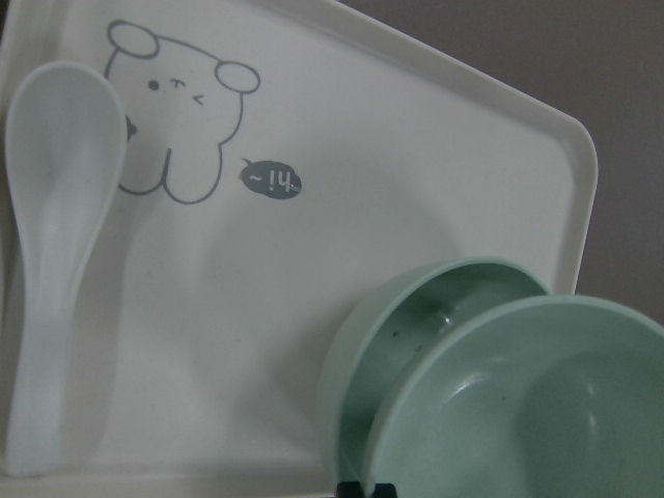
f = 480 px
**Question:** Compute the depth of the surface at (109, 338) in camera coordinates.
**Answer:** 0.189 m

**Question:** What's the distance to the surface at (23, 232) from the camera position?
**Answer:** 0.161 m

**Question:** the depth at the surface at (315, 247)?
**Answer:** 0.227 m

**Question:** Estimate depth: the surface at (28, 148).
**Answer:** 0.158 m

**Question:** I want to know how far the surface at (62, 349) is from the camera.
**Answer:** 0.167 m

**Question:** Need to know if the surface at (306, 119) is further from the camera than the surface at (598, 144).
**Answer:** nope

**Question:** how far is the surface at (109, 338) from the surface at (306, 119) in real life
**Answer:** 0.124 m

